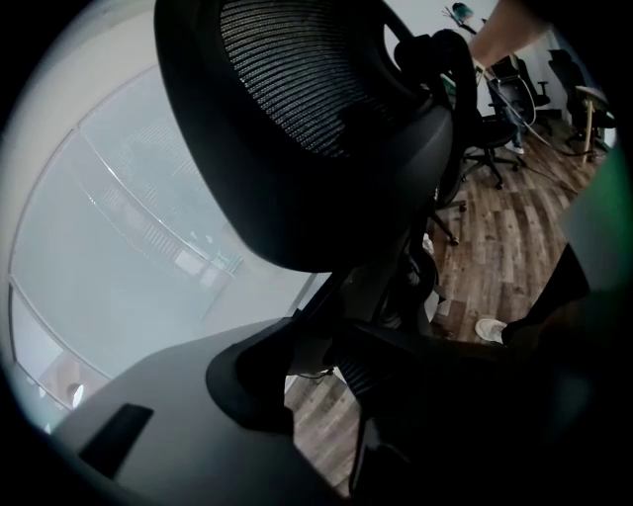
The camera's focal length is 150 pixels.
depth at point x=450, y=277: 33.3in.
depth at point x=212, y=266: 28.2in.
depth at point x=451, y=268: 34.2in.
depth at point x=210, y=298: 27.9in.
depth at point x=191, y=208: 24.8in.
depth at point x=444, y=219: 42.9in.
